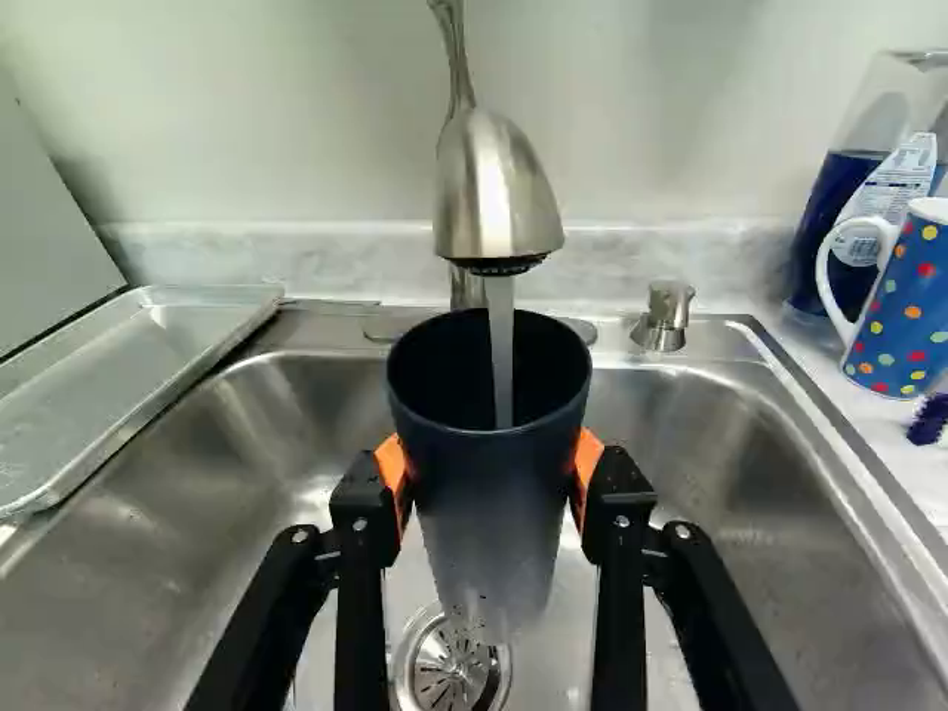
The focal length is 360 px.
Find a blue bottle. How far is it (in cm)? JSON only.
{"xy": [833, 190], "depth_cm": 30.9}
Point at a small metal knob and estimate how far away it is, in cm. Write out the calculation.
Pixel: (665, 314)
Endpoints: (654, 351), (669, 280)
Size in pixels = √((669 - 654)² + (351 - 280)²) = 73 px
Actual size ≈ 7.2 cm
Distance = focal length × actual size / size in pixels = 360 × 7.2 / 73 = 35.5 cm
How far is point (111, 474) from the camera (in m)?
0.27
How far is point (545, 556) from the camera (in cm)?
16.1
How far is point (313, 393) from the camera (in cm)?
41.4
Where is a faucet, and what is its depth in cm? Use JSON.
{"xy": [496, 184], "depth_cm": 13.2}
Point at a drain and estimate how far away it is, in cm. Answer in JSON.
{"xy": [448, 668], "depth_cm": 34.7}
